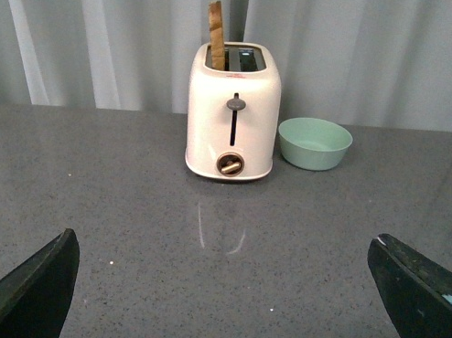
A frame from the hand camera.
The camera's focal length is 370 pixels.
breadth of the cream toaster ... 12 cm.
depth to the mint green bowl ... 57 cm.
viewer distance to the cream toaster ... 46 cm.
